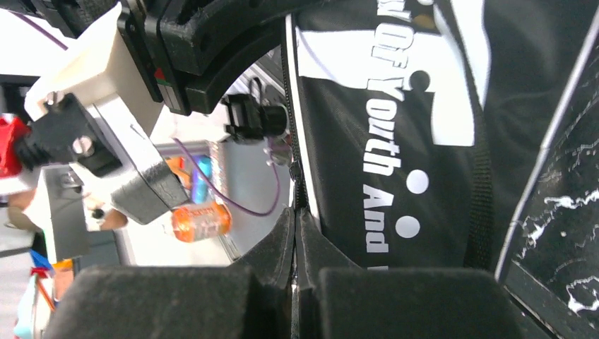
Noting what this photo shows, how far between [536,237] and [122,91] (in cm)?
35.9

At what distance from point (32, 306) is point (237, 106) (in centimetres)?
235.8

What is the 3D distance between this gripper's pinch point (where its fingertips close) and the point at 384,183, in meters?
0.046

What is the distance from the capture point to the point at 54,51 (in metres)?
0.599

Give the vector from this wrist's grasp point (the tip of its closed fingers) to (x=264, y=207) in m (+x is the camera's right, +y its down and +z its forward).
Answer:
(-0.083, 0.064, 0.580)

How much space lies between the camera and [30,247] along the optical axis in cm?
255.1

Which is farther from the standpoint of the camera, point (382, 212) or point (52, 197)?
point (52, 197)

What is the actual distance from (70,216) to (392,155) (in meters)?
1.047

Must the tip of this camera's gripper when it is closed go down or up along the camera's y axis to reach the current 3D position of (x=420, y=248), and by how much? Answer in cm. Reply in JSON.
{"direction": "down", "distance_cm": 1.9}

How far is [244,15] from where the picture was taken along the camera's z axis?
130 millimetres

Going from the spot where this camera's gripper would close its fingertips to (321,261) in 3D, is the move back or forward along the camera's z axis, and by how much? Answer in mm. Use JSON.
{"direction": "back", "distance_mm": 69}

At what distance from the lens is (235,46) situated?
0.482 ft

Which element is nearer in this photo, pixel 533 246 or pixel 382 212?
pixel 382 212

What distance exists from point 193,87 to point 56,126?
6.0 cm

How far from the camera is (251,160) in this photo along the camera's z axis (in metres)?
0.751

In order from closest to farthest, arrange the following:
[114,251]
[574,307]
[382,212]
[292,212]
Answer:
[292,212]
[382,212]
[574,307]
[114,251]

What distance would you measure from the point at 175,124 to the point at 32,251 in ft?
9.813

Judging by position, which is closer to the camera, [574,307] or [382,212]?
[382,212]

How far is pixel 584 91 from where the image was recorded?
0.832ft

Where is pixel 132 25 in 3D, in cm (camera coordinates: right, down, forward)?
(-6.2, -5.4, 11.1)

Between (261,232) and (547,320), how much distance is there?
573 millimetres

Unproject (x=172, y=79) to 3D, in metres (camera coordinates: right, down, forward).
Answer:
(-0.055, -0.040, 0.131)

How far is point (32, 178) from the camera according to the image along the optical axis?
90 mm

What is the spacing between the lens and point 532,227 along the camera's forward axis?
29.5cm

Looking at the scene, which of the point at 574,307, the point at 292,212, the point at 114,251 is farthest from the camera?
the point at 114,251

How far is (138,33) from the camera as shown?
0.375ft

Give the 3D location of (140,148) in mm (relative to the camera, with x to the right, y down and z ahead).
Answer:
(-55, -8, 104)
